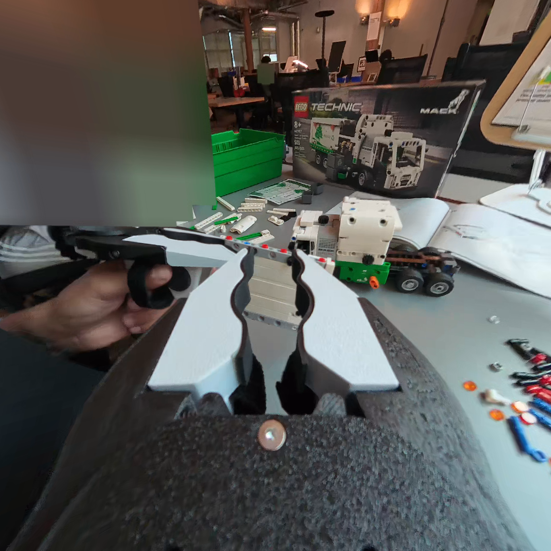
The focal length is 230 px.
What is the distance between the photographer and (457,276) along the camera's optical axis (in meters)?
0.312

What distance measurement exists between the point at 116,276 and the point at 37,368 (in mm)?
84

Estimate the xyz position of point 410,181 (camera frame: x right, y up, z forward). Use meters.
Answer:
(0.273, 0.191, 0.468)

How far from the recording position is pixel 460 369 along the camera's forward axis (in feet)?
0.718

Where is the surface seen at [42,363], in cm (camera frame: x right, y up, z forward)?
(-18.1, -6.9, 17.9)

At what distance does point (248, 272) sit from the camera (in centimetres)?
12.0

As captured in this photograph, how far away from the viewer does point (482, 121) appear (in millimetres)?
403

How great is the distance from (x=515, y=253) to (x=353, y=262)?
0.249 m

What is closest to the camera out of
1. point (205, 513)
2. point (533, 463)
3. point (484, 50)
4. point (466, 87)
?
point (205, 513)

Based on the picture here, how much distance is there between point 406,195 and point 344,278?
0.313 m

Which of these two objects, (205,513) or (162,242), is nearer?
(205,513)

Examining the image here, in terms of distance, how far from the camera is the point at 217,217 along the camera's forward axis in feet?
1.611

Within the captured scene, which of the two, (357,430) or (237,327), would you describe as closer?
(357,430)

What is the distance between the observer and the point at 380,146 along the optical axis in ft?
1.547

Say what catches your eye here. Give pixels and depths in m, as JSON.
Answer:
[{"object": "green plastic bin", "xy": [247, 158], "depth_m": 0.567}]

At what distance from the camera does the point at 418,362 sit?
69 mm

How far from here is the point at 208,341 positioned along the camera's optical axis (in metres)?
0.076

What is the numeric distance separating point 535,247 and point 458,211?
0.116m
